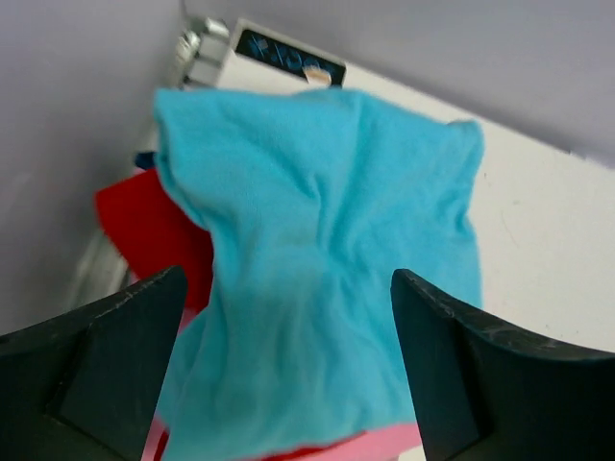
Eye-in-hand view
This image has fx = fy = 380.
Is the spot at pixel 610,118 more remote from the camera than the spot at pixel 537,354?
Yes.
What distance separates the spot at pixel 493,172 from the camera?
That's 0.396 metres.
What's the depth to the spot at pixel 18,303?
0.223 metres.
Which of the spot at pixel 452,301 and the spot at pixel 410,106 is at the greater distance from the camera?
Farther: the spot at pixel 410,106
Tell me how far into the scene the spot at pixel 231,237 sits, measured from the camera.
Maybe 0.163 metres.
